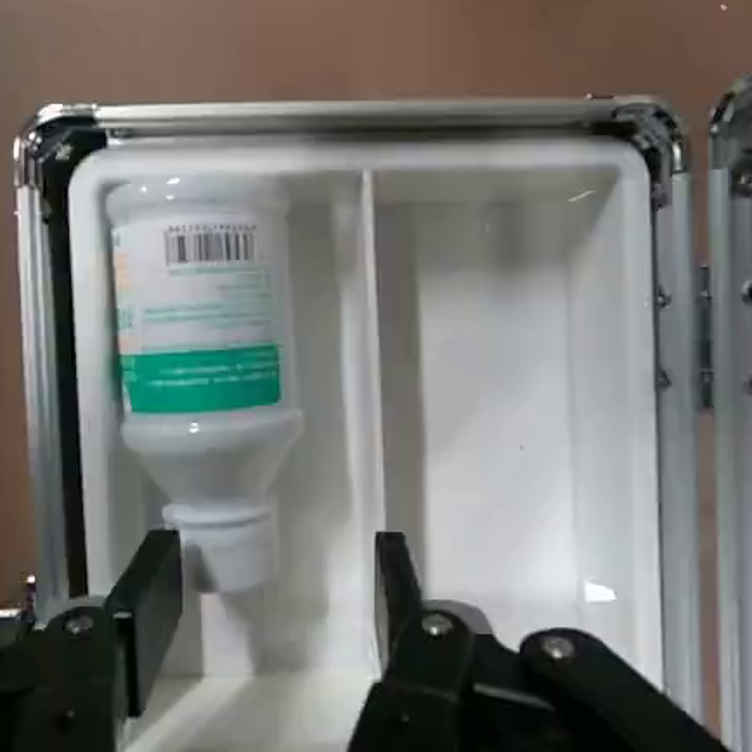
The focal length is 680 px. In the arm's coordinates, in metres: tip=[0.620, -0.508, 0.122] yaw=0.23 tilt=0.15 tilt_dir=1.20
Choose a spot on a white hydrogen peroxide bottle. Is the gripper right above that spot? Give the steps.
White hydrogen peroxide bottle: at (201, 343)
Where the gripper would land: (278, 548)
Gap right in the image ~ -0.018 m
Gap up in the image ~ 0.051 m
Image right, in the arm's axes = (cos(yaw), sin(yaw)) = (cos(0.23), sin(0.23)) = (0.974, 0.228)
Image up, in the arm's axes = (-sin(yaw), cos(yaw)) = (-0.228, 0.974)
Move = gap right * image right + gap up * image up = -0.018 * (0.974, 0.228) + 0.051 * (-0.228, 0.974) = (-0.029, 0.046) m
Goal = tip + move = (0.620, -0.508) + (-0.029, 0.046) = (0.591, -0.462) m
Length of the move = sqrt((-0.029)**2 + 0.046**2) = 0.054 m
Lined up (within 0.02 m)? 0.054 >= 0.02, so no
